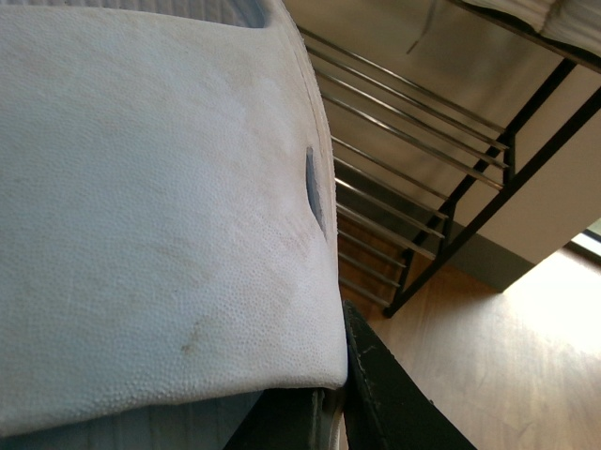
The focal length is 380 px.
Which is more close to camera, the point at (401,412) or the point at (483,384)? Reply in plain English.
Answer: Between the point at (401,412) and the point at (483,384), the one closer to the camera is the point at (401,412).
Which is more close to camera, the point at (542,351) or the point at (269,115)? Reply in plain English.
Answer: Between the point at (542,351) and the point at (269,115), the one closer to the camera is the point at (269,115).
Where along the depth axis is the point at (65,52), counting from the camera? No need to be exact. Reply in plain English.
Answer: The distance between the camera and the point at (65,52) comes out to 0.06 meters.
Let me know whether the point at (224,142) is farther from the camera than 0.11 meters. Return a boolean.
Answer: False
